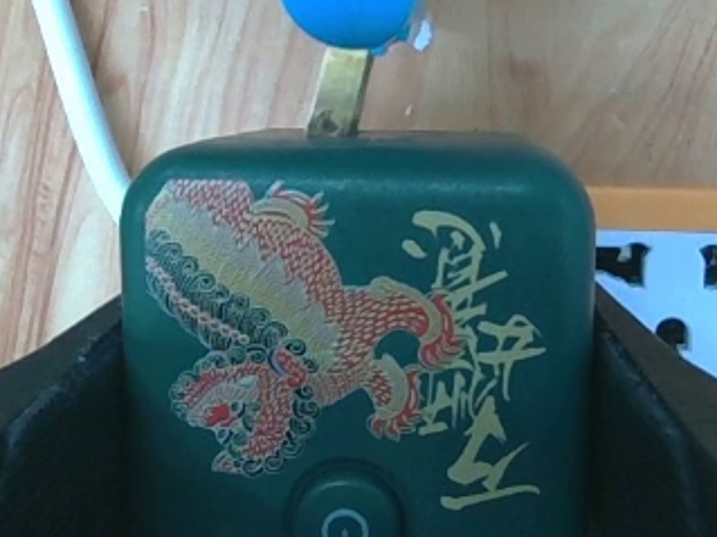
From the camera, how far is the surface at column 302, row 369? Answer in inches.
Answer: 5 in
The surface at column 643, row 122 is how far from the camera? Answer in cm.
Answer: 19 cm
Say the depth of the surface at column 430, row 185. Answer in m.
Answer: 0.11 m
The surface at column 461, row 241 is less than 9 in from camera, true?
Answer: Yes
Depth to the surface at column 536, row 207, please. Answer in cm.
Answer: 11 cm
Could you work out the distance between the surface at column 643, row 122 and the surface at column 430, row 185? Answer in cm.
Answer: 10 cm
